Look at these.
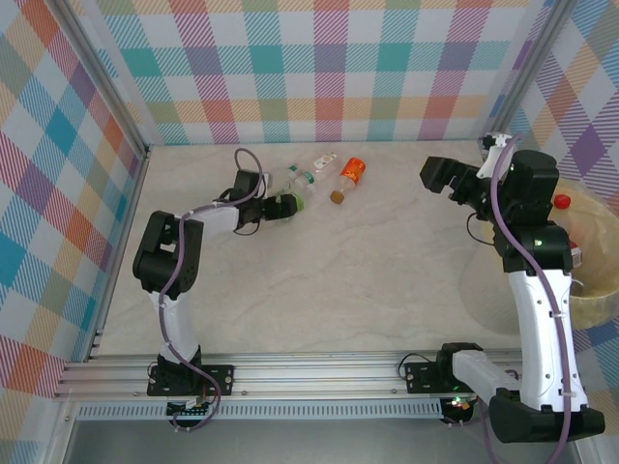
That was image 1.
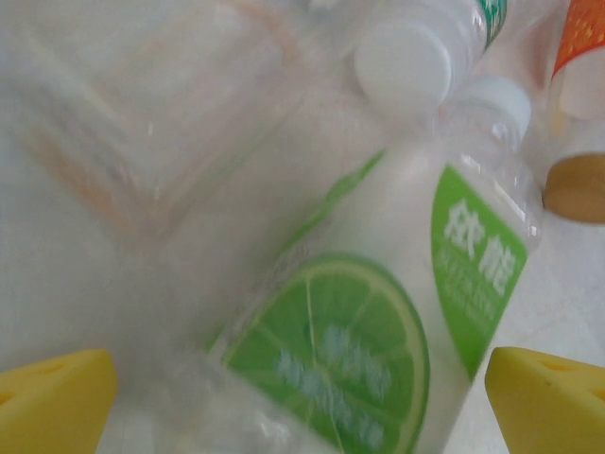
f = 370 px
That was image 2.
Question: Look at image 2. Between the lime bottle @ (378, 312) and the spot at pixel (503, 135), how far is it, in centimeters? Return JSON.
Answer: {"value_cm": 8.4}

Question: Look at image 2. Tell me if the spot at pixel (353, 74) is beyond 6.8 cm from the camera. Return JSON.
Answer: {"value": true}

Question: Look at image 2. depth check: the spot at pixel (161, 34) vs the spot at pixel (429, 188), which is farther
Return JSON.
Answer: {"value": "spot at pixel (161, 34)"}

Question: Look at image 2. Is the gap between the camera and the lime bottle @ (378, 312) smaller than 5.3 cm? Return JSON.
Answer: {"value": false}

